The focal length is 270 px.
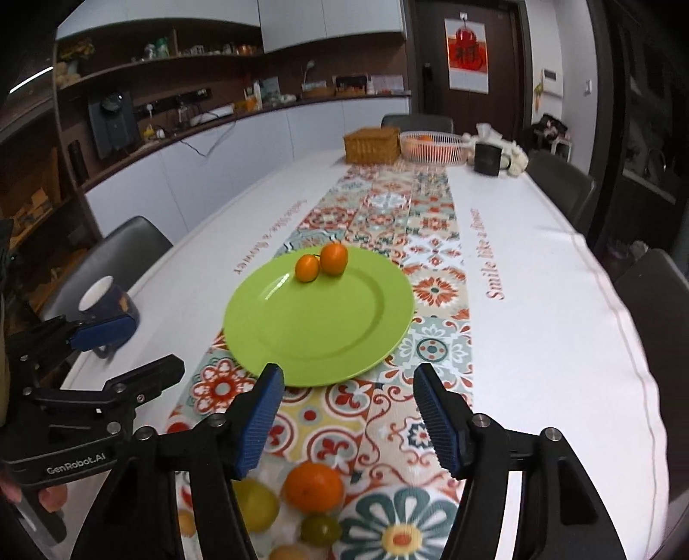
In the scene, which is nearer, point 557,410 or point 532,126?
point 557,410

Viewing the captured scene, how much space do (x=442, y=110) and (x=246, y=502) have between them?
2.431 meters

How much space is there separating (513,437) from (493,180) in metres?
0.771

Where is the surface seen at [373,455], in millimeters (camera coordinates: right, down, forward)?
(20, 128, 187)

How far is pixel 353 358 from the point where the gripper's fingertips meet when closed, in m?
0.114

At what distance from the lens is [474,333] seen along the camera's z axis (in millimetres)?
265

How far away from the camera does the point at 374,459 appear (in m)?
0.184

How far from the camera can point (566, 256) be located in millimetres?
351

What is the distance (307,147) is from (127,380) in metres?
2.054

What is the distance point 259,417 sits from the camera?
8.6cm

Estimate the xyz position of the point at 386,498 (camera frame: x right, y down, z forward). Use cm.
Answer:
(2.8, 15.3, 15.8)

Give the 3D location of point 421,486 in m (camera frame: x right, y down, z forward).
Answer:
(0.056, 0.146, 0.162)

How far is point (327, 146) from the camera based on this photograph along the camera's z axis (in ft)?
5.711

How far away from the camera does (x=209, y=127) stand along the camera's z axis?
0.987m

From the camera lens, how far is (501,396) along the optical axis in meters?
0.207

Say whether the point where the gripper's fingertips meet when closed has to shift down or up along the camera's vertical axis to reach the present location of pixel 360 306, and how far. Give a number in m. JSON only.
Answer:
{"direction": "up", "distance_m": 0.026}

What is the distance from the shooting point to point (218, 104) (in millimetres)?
1398

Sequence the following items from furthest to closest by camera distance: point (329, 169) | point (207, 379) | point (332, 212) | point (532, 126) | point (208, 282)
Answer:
point (532, 126) → point (329, 169) → point (332, 212) → point (208, 282) → point (207, 379)

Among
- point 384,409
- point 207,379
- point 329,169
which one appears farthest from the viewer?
point 329,169

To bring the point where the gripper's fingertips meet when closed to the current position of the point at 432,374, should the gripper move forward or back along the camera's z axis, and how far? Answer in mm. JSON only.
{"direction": "back", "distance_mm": 24}

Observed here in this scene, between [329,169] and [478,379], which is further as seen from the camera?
[329,169]

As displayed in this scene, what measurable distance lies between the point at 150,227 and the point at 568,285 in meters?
0.836

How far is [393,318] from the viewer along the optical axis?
271mm

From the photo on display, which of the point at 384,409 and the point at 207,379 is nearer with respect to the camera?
the point at 384,409

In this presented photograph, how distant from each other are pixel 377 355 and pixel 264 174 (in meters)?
1.620

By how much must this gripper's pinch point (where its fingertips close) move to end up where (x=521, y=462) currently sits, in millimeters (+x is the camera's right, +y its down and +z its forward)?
(55, 17, -69)

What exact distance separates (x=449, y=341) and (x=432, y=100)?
7.300 feet
